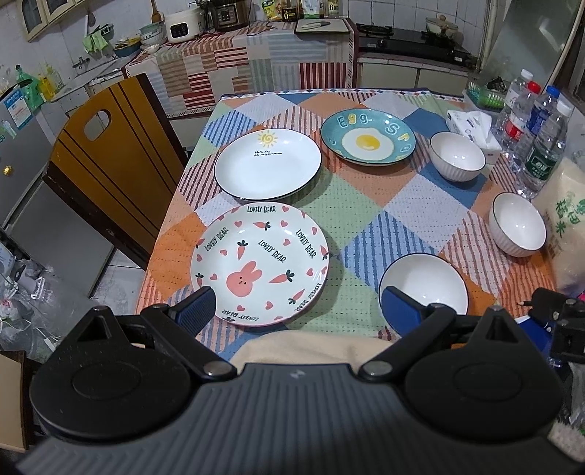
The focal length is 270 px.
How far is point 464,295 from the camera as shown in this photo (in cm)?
28.5

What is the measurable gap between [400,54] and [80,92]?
209.1 centimetres

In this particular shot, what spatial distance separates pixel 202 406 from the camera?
4.7cm

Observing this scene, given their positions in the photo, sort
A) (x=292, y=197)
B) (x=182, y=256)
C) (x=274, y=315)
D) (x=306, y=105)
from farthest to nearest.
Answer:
(x=306, y=105) → (x=292, y=197) → (x=182, y=256) → (x=274, y=315)

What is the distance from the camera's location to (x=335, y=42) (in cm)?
115.2

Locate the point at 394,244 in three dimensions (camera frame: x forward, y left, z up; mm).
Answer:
(403, -154, -30)

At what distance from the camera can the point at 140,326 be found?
7.9cm

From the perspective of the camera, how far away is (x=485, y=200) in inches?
17.17

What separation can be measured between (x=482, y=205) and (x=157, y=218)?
80.6 cm

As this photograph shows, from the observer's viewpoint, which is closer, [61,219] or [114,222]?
[114,222]

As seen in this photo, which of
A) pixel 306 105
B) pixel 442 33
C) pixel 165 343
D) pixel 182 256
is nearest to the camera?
pixel 165 343

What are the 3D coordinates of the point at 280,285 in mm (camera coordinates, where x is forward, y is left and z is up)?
(373, 21, -83)

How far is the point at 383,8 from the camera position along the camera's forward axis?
1250mm

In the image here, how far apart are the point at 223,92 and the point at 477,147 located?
1386 mm

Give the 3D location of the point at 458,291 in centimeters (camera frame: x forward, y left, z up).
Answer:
(29.6, -20.8, -8.4)

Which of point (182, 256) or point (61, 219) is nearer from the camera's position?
point (182, 256)

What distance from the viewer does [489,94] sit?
0.500 m

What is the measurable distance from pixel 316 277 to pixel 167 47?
1.647 m

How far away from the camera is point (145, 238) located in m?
0.650

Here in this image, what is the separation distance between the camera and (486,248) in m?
0.378

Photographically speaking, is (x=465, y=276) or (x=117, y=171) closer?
(x=465, y=276)

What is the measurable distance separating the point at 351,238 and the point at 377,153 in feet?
0.689

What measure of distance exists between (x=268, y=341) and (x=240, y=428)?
27.8 centimetres
